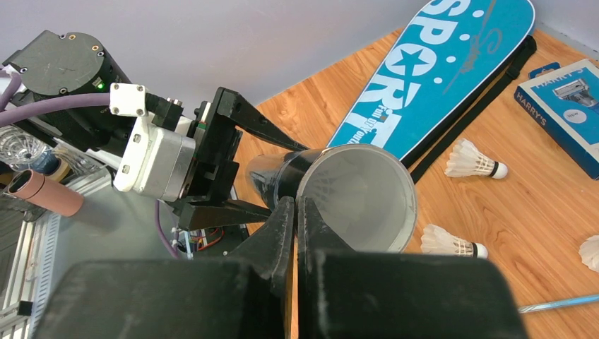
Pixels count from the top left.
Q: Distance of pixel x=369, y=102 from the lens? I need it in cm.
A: ~62.9 centimetres
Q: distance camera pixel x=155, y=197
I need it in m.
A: ~0.180 metres
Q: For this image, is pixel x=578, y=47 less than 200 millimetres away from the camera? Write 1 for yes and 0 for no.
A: 0
